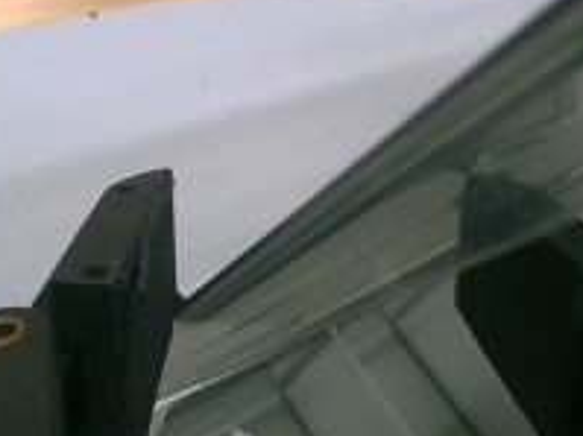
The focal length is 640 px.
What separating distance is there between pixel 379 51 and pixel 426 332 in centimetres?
15.3

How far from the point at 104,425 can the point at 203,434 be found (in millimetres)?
106

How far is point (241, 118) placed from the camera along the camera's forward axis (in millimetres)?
254

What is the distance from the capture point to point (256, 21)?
29.6cm

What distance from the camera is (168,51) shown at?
26.5cm

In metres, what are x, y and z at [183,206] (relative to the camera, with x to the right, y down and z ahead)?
(-0.038, -0.004, 0.220)

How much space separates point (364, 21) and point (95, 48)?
14.1 cm

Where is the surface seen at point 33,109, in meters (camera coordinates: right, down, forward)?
(-0.093, -0.039, 0.224)

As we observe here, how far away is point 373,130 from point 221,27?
83 mm

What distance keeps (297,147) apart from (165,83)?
5.9cm

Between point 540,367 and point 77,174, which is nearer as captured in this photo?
point 540,367

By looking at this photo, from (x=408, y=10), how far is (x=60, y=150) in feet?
0.691

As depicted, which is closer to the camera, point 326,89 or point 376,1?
point 326,89

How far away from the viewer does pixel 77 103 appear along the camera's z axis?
232mm

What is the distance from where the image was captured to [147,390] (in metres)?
0.087

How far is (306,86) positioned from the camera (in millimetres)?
279

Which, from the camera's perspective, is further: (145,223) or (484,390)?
(484,390)

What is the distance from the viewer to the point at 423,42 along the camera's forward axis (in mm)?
331

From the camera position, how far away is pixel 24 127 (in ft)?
0.716

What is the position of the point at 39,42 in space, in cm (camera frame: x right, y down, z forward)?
(-10.0, -6.9, 24.4)

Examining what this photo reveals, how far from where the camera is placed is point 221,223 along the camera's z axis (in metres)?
0.221

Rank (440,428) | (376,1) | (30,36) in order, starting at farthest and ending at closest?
(376,1) → (30,36) → (440,428)

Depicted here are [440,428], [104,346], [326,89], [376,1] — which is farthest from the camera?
[376,1]
